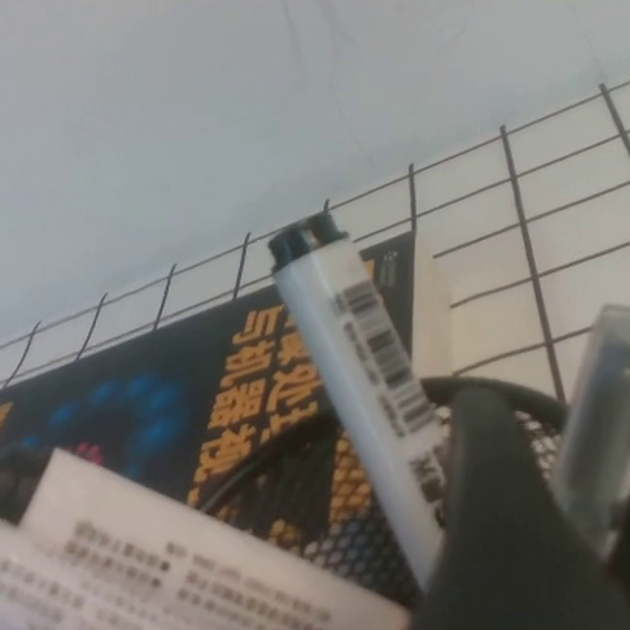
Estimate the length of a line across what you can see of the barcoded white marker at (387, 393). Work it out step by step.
Actual size ≈ 1.5 cm
Edge pixels: (337, 417), (417, 379)
Apparent size = √((417 - 337)² + (417 - 379)²) = 89 px
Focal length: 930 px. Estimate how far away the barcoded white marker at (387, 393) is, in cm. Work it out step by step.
Depth = focal length · actual size / apparent size = 930 · 1.5 / 89 = 15.7 cm
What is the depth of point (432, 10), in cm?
44.1
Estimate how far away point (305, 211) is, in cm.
51.5
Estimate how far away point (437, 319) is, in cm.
34.7
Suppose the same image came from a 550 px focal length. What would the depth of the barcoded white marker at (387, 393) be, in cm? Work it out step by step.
Depth = focal length · actual size / apparent size = 550 · 1.5 / 89 = 9.3 cm
